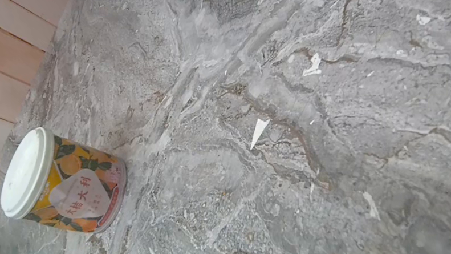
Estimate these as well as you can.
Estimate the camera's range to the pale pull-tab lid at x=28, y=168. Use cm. roughly 27.9 centimetres
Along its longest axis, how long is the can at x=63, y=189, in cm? roughly 8.8 centimetres
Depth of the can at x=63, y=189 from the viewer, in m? roughly 0.282 metres
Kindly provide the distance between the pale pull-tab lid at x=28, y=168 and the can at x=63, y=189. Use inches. roughly 1.1 inches
